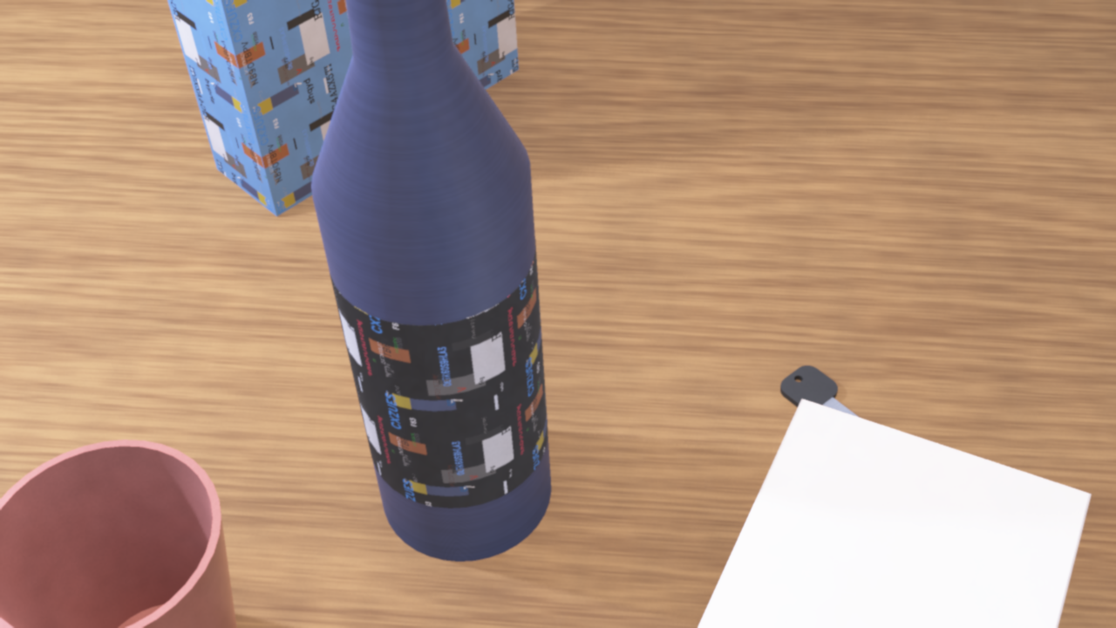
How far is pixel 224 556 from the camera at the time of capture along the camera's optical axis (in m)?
0.48

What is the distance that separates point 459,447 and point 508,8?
0.35 metres

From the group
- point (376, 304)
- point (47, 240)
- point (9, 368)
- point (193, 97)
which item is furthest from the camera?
point (193, 97)

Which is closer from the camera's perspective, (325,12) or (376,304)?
(376,304)

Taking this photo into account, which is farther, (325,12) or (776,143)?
(776,143)

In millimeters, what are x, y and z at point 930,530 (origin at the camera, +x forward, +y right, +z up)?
(453, 128, -74)

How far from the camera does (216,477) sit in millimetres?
601

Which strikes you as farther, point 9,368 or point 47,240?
point 47,240

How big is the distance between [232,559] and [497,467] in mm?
133

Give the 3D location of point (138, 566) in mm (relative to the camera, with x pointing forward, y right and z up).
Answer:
(536, -171, -103)

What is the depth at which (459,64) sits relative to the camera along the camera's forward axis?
16.55 inches

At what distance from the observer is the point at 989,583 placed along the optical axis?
438 mm

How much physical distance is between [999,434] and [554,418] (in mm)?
204

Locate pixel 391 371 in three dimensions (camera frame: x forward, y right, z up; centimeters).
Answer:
(47.9, -6.1, -2.1)

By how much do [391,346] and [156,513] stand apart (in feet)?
0.42

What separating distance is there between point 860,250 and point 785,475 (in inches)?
9.72

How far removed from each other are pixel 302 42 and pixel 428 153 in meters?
0.28

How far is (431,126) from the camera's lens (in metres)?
0.41

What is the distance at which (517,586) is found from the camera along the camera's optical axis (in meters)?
0.56

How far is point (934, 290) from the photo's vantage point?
666mm

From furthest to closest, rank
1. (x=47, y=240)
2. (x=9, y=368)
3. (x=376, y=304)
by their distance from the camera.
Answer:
(x=47, y=240), (x=9, y=368), (x=376, y=304)

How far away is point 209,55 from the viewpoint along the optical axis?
2.183 feet

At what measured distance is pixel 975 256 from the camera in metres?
0.68
